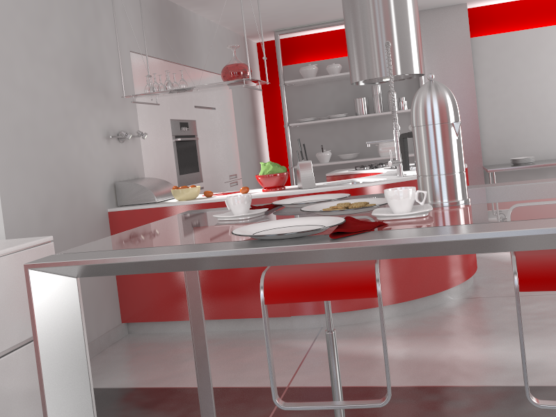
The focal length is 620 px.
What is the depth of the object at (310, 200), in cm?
168.2
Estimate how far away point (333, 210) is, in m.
1.420
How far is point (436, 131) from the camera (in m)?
1.300
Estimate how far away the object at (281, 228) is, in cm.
116.7
